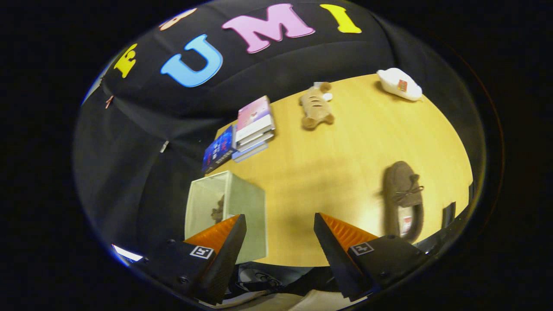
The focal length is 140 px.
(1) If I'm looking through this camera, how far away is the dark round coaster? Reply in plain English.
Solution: I'd need a view that shows the dark round coaster, and this one doesn't.
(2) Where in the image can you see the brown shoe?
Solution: (218,210)
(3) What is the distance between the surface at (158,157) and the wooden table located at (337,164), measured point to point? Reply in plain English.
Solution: My estimate is 1149 mm.
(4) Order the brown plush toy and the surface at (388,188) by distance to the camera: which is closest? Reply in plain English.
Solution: The surface at (388,188) is nearer the lens.
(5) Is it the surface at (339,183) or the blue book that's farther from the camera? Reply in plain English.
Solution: The blue book is the farther one.
